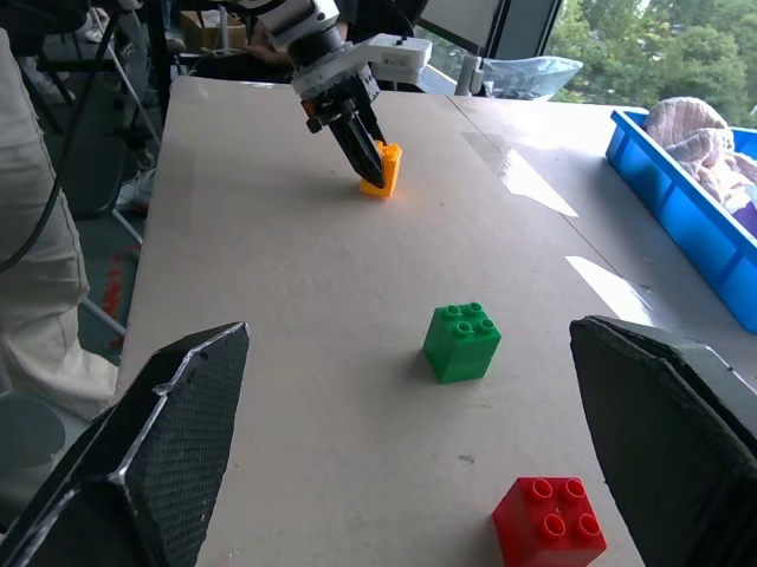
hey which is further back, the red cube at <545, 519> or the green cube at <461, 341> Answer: green cube
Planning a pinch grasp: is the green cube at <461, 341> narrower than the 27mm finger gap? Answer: no
